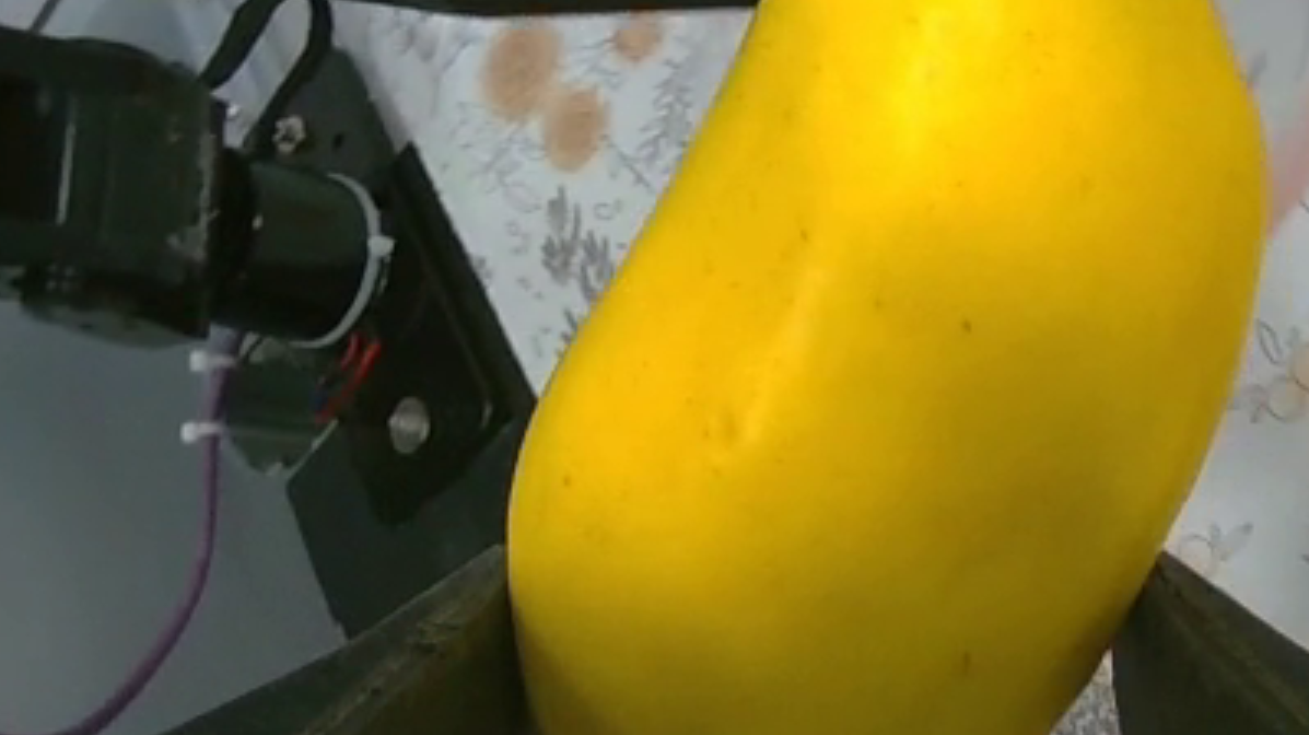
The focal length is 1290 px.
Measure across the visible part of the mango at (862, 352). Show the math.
Physical span ≈ 5.5 cm
Opposite edges: (641, 232), (1169, 518)
Span in the image = sqrt((1169 - 641)^2 + (518 - 232)^2) = 600 px
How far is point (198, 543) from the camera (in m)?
0.526
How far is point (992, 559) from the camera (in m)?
0.112
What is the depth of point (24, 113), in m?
0.357
